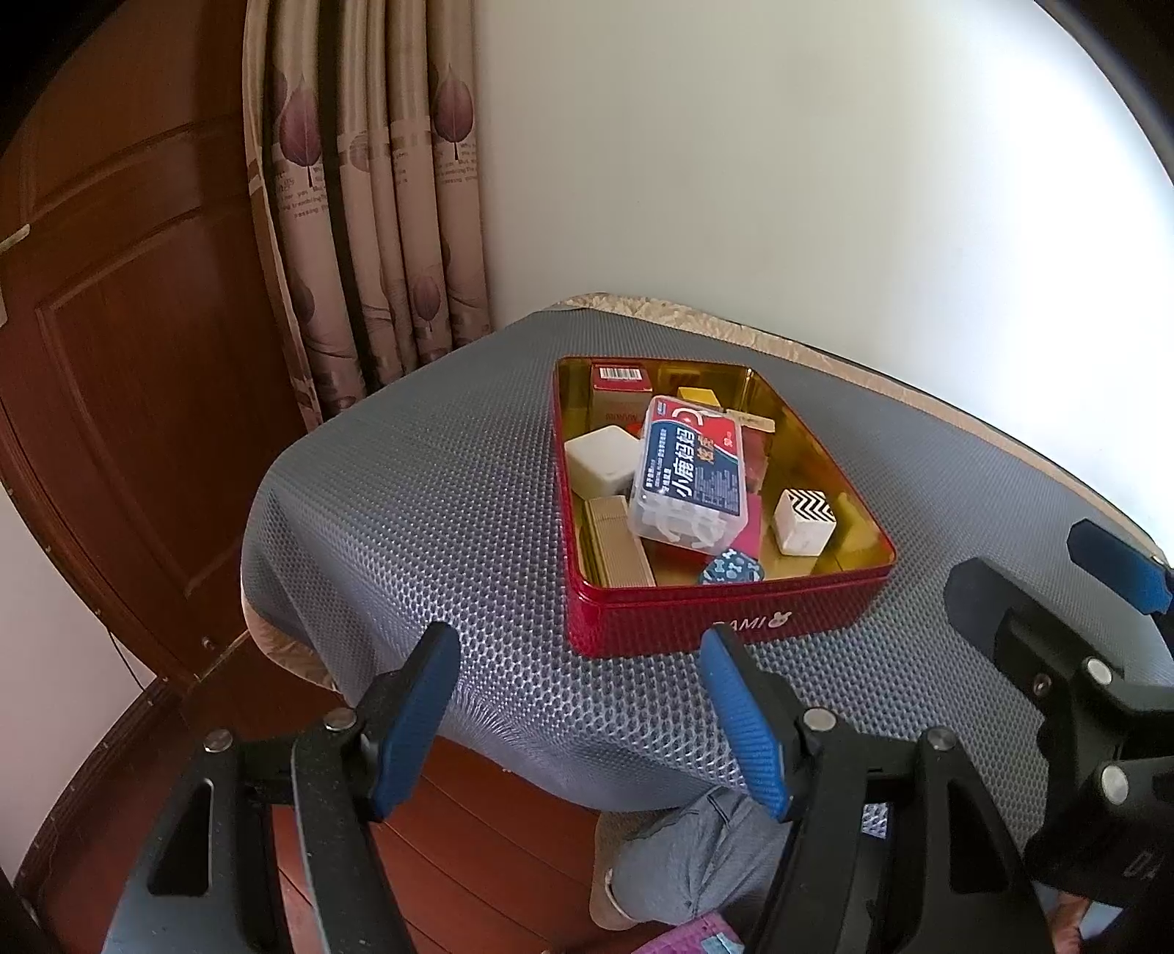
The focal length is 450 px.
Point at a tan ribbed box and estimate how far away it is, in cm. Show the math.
Pixel: (617, 543)
Opposite edges: (593, 551), (638, 537)
Span in the image = √((638 − 593)² + (551 − 537)²) = 47 px
Real span ≈ 2.6 cm
Depth = focal length × real span / span in the image = 450 × 2.6 / 47 = 24.9 cm
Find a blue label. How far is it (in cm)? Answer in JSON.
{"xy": [690, 477], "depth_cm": 23.0}
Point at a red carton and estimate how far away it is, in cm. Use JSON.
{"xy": [621, 378], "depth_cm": 33.8}
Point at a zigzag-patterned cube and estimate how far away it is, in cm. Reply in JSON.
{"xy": [804, 521], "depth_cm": 24.6}
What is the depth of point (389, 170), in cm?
55.5
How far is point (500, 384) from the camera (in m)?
0.43
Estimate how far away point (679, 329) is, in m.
0.57
